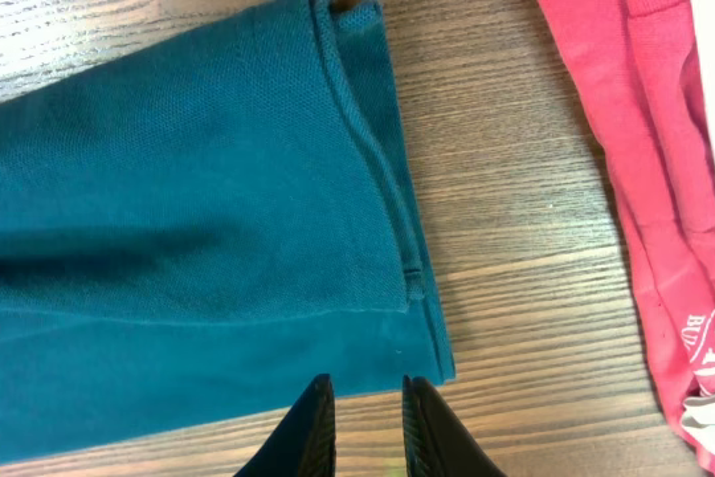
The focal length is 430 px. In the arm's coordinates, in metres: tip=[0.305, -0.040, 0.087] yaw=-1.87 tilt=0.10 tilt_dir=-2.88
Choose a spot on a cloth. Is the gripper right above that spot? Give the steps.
Cloth: pixel (195, 270)
Going straight down, the gripper lands at: (368, 225)
Gap right in the image: about -0.070 m
Gap up in the image: about -0.021 m
Image right, in the arm's axes = (cos(yaw), sin(yaw)) = (cos(-1.87), sin(-1.87)) = (-0.295, -0.956)
Image up, in the arm's axes = (-sin(yaw), cos(yaw)) = (0.956, -0.295)
Move = gap right * image right + gap up * image up = -0.070 * (-0.295, -0.956) + (-0.021) * (0.956, -0.295) = (0.001, 0.073) m
Target = tip + move = (0.305, -0.040) + (0.001, 0.073) = (0.306, 0.033) m
Distance to move = sqrt(0.001^2 + 0.073^2) = 0.073 m
Lined up (within 0.02 m)? 0.073 >= 0.02, so no
